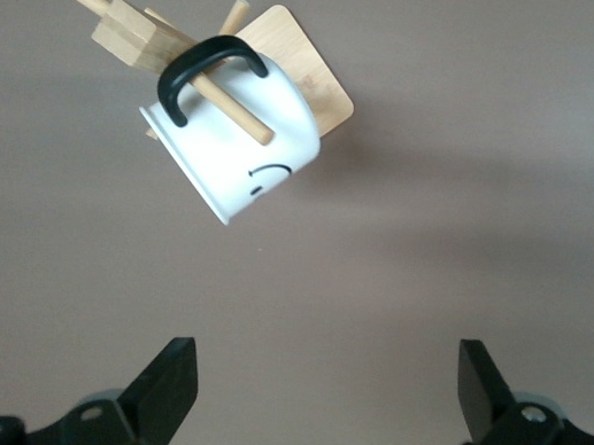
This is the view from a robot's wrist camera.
* **the cup at x=233, y=139 along-axis distance ahead of gripper (cm):** 12
* **offset from gripper axis to the cup at x=233, y=139 (cm; use signs: + is right and up):** [-6, +9]
